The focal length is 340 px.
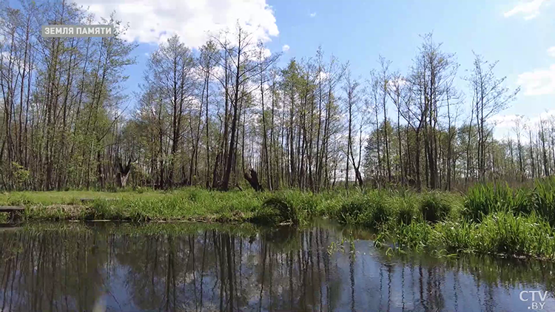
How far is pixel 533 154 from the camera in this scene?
39.4m

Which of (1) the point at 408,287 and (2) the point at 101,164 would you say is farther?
(2) the point at 101,164

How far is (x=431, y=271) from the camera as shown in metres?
5.58

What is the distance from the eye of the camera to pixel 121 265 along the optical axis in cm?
619

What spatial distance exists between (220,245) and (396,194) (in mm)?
6621

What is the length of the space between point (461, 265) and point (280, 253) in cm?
337

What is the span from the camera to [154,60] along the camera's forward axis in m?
25.9

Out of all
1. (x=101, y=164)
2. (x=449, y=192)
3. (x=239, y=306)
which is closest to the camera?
(x=239, y=306)

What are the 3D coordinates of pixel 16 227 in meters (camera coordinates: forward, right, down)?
(10.27, -7.84, 2.15)

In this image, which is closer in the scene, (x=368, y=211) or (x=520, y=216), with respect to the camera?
(x=520, y=216)

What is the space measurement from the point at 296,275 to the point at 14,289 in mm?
4082

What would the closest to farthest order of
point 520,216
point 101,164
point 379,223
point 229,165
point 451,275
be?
point 451,275 → point 520,216 → point 379,223 → point 229,165 → point 101,164

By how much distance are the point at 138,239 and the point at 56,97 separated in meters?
15.8

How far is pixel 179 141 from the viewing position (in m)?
29.4

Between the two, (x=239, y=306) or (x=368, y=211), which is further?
(x=368, y=211)

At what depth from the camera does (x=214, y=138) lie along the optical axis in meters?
32.0

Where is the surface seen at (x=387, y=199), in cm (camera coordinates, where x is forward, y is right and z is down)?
(1104, 355, 140)

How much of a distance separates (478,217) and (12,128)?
91.8ft

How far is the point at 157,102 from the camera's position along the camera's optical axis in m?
27.7

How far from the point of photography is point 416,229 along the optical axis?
26.5 ft

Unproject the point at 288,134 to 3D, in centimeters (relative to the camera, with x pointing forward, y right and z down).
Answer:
(3023, 95, -187)

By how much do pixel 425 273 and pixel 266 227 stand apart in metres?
6.03

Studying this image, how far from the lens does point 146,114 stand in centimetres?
2872
